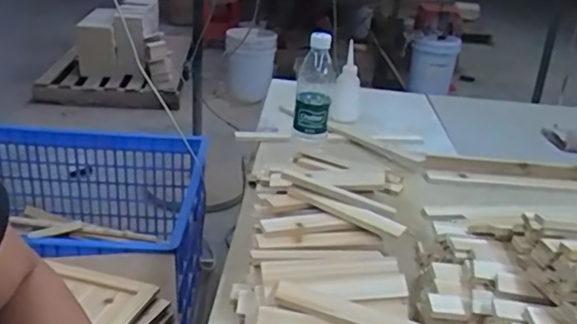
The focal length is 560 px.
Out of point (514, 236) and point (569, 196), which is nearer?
point (514, 236)

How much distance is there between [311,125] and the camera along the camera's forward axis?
0.951m

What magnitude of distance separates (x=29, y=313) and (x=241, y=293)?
0.829 feet

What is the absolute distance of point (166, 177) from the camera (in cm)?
181.2

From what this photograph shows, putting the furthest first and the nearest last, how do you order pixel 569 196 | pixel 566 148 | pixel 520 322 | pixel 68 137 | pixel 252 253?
pixel 68 137, pixel 566 148, pixel 569 196, pixel 252 253, pixel 520 322

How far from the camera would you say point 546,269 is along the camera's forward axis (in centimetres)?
60.5

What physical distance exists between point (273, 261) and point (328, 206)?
12.5 centimetres

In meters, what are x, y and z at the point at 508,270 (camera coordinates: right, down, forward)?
(0.255, 0.126, 0.645)

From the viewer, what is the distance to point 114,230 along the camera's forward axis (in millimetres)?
1854

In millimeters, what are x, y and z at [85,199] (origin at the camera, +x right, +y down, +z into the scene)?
(-659, 122, 1812)

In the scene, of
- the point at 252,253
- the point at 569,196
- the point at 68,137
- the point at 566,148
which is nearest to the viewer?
the point at 252,253

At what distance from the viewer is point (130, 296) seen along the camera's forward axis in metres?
1.016

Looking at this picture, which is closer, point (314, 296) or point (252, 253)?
point (314, 296)

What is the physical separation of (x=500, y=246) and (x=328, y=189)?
0.224m

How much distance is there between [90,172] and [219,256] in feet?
1.786

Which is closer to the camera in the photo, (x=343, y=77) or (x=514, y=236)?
(x=514, y=236)

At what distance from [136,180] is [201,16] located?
72.3cm

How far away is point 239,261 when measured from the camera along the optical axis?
0.724m

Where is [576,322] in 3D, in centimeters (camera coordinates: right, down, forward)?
(27.3, 15.2, 52.7)

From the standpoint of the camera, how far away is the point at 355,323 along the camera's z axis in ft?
1.848

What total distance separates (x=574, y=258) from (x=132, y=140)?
56.41 inches

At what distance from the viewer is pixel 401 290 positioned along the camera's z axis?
611 mm

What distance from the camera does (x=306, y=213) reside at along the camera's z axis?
2.363 ft
